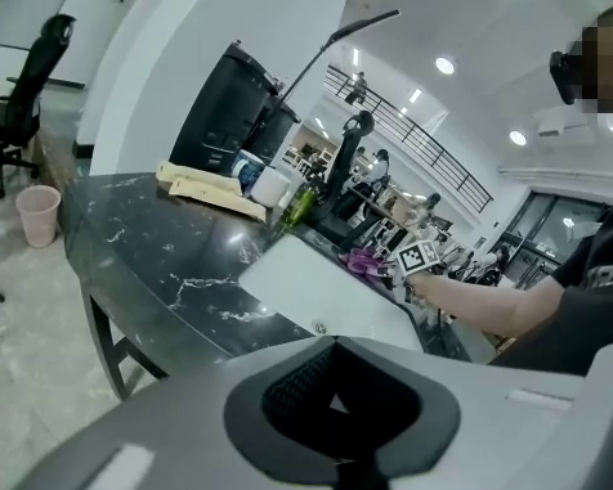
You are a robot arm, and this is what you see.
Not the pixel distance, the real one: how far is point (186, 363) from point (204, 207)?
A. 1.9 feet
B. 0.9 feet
B
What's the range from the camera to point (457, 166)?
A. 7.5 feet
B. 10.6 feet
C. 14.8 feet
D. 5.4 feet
C
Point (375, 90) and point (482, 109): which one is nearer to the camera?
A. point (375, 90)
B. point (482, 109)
B
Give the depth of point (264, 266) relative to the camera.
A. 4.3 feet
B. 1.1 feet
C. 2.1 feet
B
